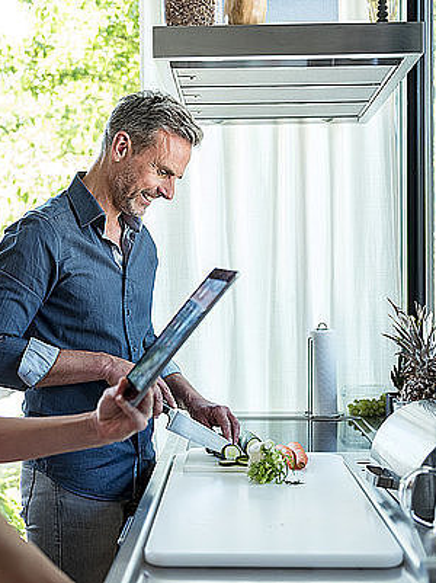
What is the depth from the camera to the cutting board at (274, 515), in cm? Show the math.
Opposite edges: (143, 548), (403, 552)
Physical span across the line of sight ≈ 35.7 cm
Span in pixels = √((403 − 143)² + (552 − 548)²) = 260 px
Focal length ≈ 970 px
Depth = focal length × physical span / span in pixels = 970 × 35.7 / 260 = 133.2 cm
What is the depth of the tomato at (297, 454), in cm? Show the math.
Opposite edges: (295, 441), (303, 469)
Physical span across the line of sight ≈ 5.0 cm
Span in pixels = √((303 − 295)² + (469 − 441)²) = 29 px
Depth = focal length × physical span / span in pixels = 970 × 5.0 / 29 = 167.2 cm
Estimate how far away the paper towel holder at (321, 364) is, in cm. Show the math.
Opposite edges: (323, 322), (323, 419)
Physical span across the line of sight ≈ 23.7 cm
Span in pixels = 419 − 322 = 97 px
Depth = focal length × physical span / span in pixels = 970 × 23.7 / 97 = 237.0 cm
